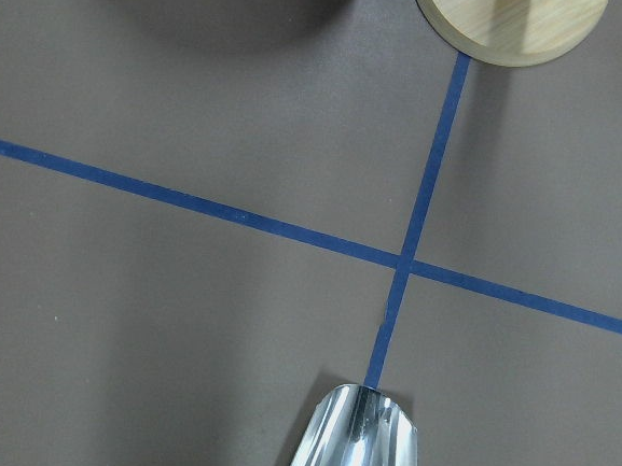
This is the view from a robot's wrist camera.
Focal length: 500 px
Query: Check whether the distance from the camera to pixel 243,188 is below 20 cm. Yes or no?
Result: No.
Query: Check whether the distance from the camera to pixel 308,38 is below 24 cm. Yes or no?
Result: No.
Query: Check whether the distance from the camera to pixel 520,266 is below 50 cm. Yes or no?
Result: Yes.
Query: Check whether the distance from the camera to pixel 216,137 is below 69 cm. Yes or no?
Result: Yes.
Query: Check whether the distance from the camera to pixel 373,11 is below 77 cm. Yes or no?
Result: Yes.
Query: Check whether the distance from the camera to pixel 384,62 is below 10 cm. Yes or no?
Result: No.
Query: Tell me how far into the scene pixel 466,338 sits, measured from the camera. In centimeters, please. Digits only.
Result: 35
